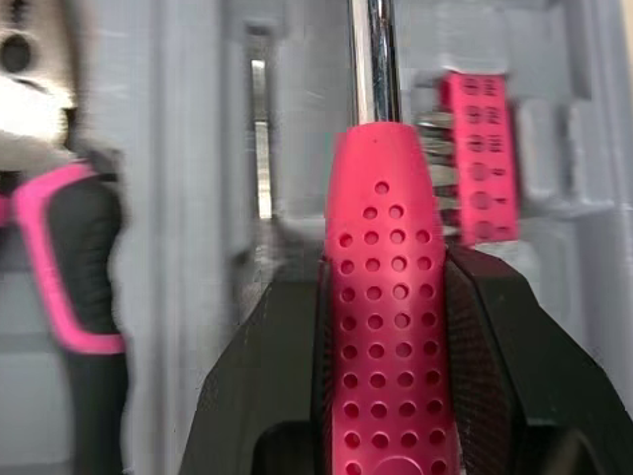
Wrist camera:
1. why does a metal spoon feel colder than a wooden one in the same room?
metal conducts heat away from your hand faster than wood does.
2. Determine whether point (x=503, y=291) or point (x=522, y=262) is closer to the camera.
point (x=503, y=291)
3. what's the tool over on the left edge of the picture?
it looks like a pair of pliers.
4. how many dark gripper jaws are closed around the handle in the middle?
there are two, one on each side.
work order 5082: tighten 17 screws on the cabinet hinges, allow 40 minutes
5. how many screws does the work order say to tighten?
it says to tighten 17 screws.
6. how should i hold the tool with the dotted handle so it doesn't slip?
squeeze it firmly around the textured grip and keep it steady as you lift.
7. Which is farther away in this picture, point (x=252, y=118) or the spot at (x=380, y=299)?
point (x=252, y=118)
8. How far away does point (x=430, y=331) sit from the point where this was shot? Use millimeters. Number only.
86
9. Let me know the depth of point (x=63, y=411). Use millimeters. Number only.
123
